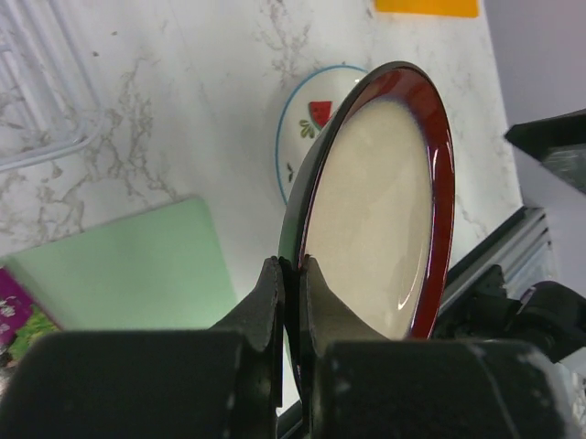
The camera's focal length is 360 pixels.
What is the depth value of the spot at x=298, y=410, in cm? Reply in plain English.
Approximately 6.3cm.
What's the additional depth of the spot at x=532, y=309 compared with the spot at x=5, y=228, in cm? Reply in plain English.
Roughly 20.1cm.
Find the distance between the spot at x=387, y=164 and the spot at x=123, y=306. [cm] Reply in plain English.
It comes to 22.0cm.
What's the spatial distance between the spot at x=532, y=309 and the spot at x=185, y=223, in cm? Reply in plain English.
Roughly 41.8cm.
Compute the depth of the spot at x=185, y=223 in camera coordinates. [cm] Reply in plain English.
Depth: 29.8cm.
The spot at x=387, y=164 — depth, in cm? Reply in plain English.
About 20.6cm.
